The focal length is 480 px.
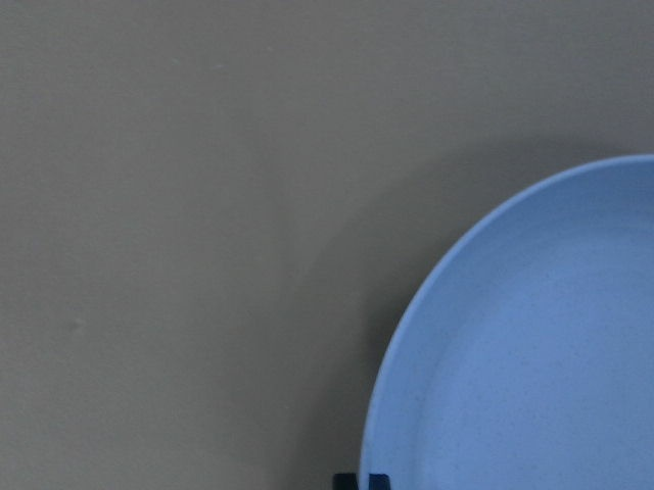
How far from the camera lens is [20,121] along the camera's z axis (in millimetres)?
162

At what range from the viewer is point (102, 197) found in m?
0.17

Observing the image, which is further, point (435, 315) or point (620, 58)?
point (620, 58)

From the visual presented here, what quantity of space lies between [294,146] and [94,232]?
0.08 metres

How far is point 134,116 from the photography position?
0.17 metres

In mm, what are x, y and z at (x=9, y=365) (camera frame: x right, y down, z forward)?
(-109, 41, 163)

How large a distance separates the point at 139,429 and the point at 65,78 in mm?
126

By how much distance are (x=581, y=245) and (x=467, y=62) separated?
8.2 cm

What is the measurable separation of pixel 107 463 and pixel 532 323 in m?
0.16

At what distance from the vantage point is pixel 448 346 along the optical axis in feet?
0.56

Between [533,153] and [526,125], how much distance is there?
1.2cm

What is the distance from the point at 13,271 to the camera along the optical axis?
162 mm

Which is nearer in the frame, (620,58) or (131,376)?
(131,376)

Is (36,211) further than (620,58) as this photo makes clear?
No

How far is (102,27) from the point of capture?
0.17m

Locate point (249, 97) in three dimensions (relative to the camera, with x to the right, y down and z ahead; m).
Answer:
(-0.028, -0.054, 0.172)

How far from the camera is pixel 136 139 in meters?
0.17

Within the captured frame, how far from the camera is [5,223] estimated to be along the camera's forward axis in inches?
6.38

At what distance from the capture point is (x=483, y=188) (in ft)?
0.60

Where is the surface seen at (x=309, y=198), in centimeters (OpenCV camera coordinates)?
(-0.7, -1.8, 17.5)
